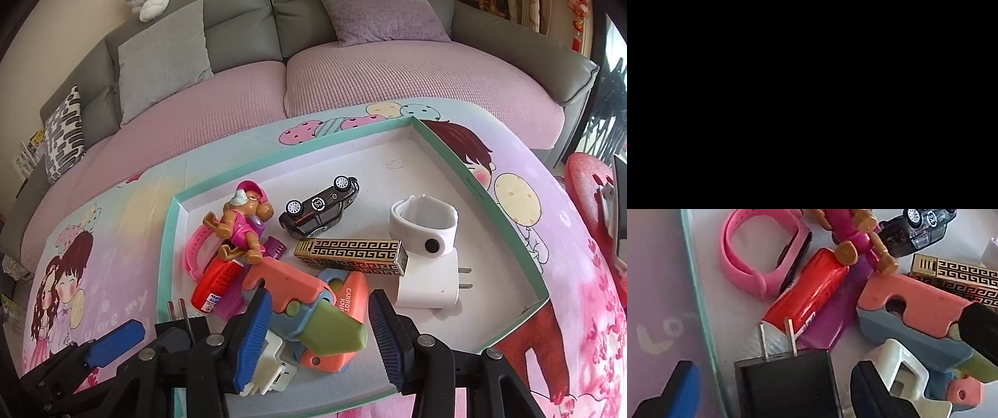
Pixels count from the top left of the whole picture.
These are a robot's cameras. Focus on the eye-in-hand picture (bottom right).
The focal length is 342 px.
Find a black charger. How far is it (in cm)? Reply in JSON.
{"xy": [791, 411], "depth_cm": 12.6}
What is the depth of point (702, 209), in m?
0.209
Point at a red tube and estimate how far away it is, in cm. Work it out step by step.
Position in the image: (808, 289)
Opposite edges: (793, 282), (822, 307)
Span in pixels = √((822 - 793)² + (307 - 282)²) = 38 px
True span ≈ 1.9 cm
Distance from the camera = focal length · true span / span in pixels = 342 · 1.9 / 38 = 17.1 cm
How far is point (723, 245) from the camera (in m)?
0.185
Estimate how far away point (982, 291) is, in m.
0.182
